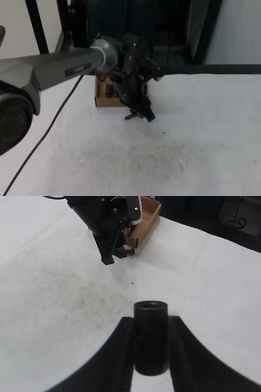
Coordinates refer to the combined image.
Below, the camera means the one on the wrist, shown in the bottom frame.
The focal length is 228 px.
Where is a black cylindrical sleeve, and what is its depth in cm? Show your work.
Location: (150, 343)
Endpoints: (150, 300), (151, 375)
Size in the image = sqrt((151 - 150)^2 + (375 - 300)^2) = 75 px
Real size: about 3.6 cm
Depth = focal length * real size / size in the image = 228 * 3.6 / 75 = 10.9 cm
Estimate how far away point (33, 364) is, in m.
0.429
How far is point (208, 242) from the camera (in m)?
0.636
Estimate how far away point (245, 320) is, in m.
0.514
